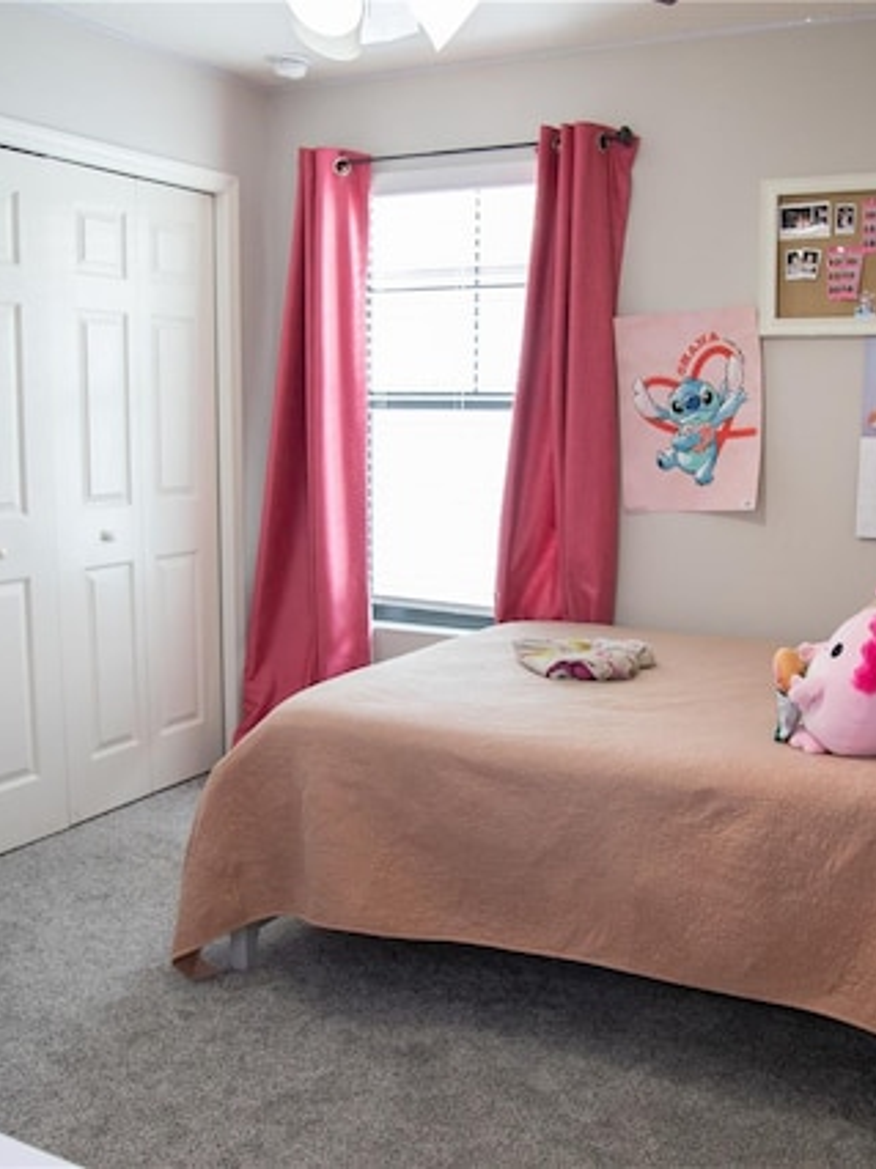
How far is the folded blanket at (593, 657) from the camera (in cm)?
306.2
